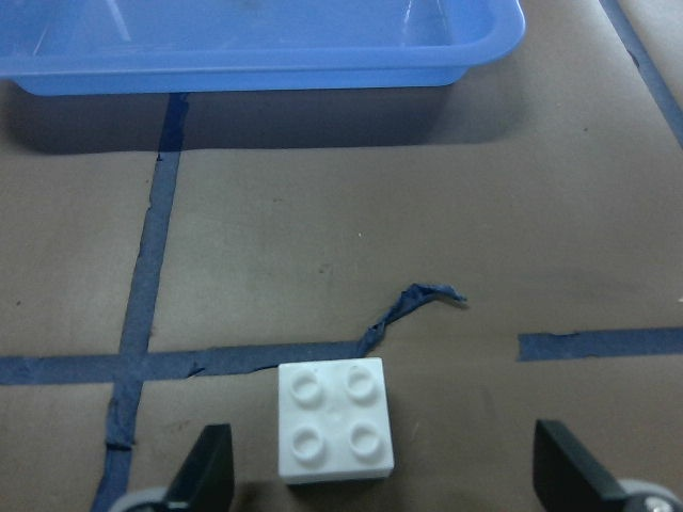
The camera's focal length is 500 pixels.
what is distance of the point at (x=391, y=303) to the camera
185 mm.
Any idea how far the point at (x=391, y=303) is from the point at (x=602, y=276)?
83 mm.
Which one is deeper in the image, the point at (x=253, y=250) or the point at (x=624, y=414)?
The point at (x=253, y=250).
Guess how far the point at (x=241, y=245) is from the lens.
197 mm.
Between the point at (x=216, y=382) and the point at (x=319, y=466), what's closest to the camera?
The point at (x=319, y=466).
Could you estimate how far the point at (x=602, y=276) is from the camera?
192 mm.
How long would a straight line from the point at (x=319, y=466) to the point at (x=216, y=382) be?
51 mm.
